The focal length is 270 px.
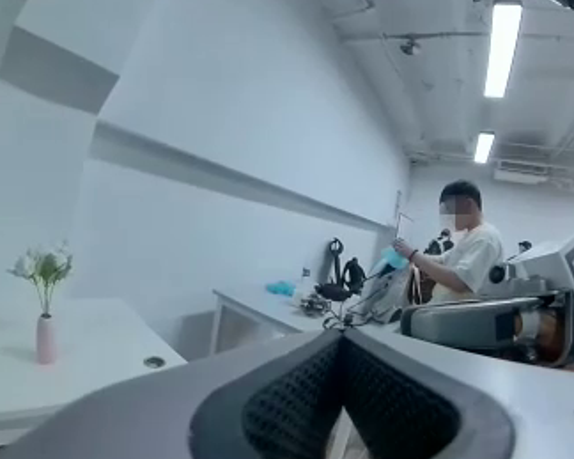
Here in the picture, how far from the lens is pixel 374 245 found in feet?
14.192

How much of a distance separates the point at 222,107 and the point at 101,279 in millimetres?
1097

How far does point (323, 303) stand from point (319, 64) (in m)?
1.917

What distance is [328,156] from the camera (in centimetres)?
243.5

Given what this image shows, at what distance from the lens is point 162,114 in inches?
46.21

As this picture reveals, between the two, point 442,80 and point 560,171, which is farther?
point 560,171

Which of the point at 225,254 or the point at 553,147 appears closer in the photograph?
the point at 225,254

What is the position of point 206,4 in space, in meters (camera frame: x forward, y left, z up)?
(1.148, 0.483, 1.170)

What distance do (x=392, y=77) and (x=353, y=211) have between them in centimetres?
167.7

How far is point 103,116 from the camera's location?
0.969m

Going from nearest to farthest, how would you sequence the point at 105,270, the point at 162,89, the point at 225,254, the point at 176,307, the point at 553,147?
the point at 162,89, the point at 105,270, the point at 176,307, the point at 225,254, the point at 553,147

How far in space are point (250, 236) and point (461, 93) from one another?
123.62 inches

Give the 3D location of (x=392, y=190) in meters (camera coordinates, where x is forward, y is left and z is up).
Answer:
(4.187, -1.745, 0.638)

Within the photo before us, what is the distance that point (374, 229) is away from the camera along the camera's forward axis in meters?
4.198

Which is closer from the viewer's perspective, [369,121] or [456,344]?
[456,344]

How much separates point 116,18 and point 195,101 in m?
0.582

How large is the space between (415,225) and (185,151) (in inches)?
172.48

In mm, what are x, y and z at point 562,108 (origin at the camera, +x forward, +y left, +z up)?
(2149, -3551, 1520)

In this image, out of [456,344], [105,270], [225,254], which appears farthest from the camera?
[225,254]

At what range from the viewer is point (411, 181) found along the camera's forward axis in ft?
15.805

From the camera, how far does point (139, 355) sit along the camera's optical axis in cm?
78.2

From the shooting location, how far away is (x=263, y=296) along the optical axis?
1.719 metres

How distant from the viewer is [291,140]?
1972 mm
